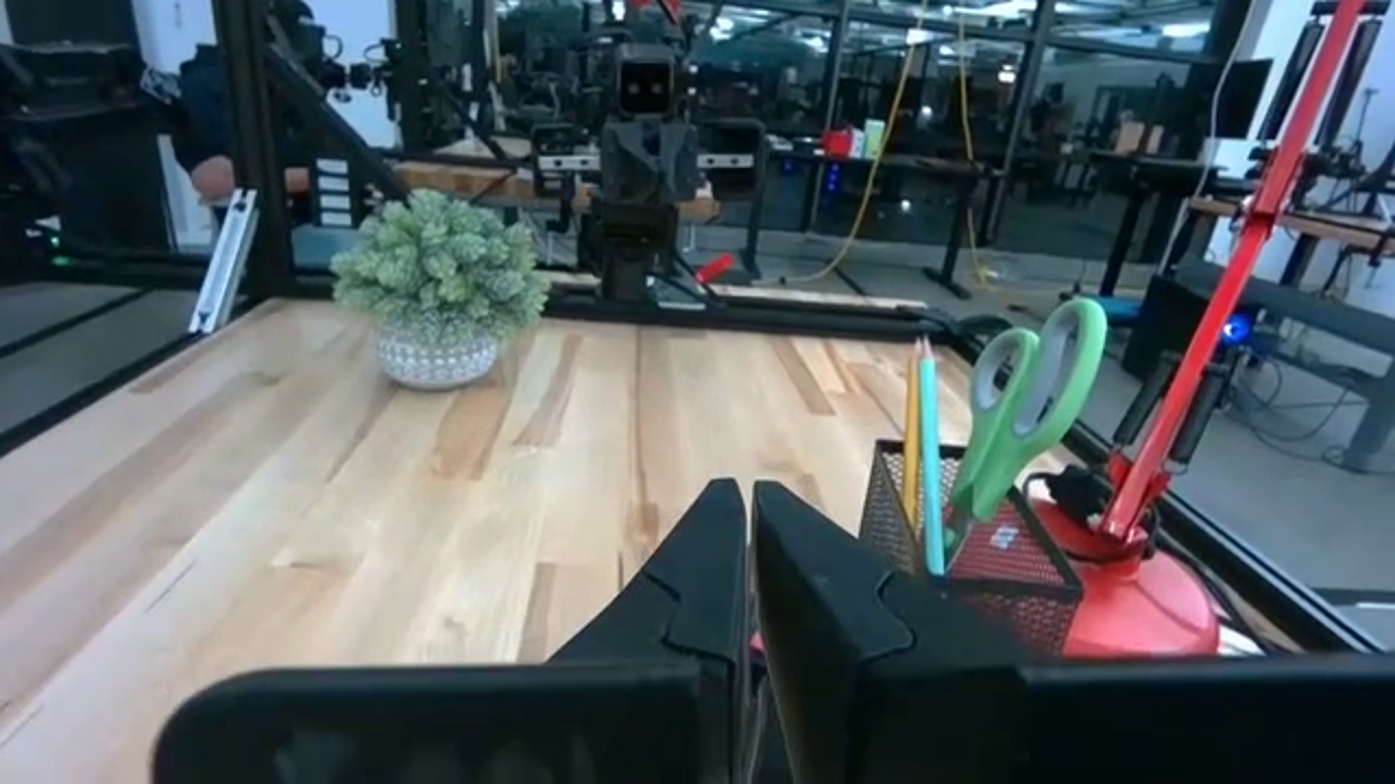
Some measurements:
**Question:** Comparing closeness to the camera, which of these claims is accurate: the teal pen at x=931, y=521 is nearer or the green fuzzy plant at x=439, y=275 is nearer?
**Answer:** The teal pen is nearer.

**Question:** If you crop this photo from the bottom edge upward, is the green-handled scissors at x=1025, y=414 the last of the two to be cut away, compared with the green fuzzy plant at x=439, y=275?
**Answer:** No.

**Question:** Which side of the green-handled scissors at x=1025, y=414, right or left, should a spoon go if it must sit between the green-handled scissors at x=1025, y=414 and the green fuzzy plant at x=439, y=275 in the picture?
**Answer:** Left.

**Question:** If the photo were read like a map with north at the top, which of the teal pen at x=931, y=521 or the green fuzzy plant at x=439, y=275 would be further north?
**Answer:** The green fuzzy plant.

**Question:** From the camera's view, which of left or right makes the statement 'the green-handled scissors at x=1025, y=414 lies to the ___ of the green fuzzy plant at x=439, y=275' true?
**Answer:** Right.

